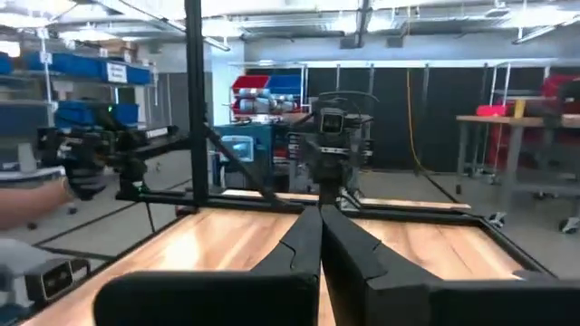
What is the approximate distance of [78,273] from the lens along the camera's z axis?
1.510 ft

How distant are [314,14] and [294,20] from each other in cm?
30.5

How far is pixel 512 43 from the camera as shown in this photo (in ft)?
13.22

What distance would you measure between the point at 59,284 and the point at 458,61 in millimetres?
4852

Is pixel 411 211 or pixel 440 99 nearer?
pixel 411 211

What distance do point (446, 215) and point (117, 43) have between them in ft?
13.70

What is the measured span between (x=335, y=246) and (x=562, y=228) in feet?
11.49

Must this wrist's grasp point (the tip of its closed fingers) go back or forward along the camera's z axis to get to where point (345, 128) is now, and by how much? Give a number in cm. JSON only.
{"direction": "forward", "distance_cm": 50.8}

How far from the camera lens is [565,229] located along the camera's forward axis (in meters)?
2.56

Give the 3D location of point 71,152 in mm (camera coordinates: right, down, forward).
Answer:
(-556, -30, 734)

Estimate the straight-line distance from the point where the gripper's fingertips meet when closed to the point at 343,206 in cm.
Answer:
69.7

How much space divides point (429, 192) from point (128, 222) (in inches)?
122.38

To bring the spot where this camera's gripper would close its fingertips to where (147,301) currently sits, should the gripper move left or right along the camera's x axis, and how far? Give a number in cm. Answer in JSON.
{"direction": "left", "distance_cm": 2.9}

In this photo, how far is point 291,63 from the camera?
14.444ft

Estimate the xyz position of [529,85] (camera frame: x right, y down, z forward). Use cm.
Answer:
(295.9, -98.0, 360.2)

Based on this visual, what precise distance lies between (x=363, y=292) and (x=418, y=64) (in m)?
4.53

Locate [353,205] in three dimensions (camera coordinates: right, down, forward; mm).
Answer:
(164, 106, 767)

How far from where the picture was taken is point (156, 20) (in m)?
4.13

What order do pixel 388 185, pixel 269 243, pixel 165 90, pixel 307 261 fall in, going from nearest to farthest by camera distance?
pixel 307 261 → pixel 269 243 → pixel 388 185 → pixel 165 90

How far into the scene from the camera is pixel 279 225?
0.70 meters

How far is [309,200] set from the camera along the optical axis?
820 millimetres

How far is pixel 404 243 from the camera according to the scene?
610 mm

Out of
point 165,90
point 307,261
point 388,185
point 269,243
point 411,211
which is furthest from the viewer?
point 165,90

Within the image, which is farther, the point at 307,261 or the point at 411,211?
the point at 411,211

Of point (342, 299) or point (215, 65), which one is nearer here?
point (342, 299)

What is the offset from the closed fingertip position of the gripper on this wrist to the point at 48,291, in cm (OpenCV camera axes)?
(-35.0, 15.9, 29.8)

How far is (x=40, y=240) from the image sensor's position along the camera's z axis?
215.2cm
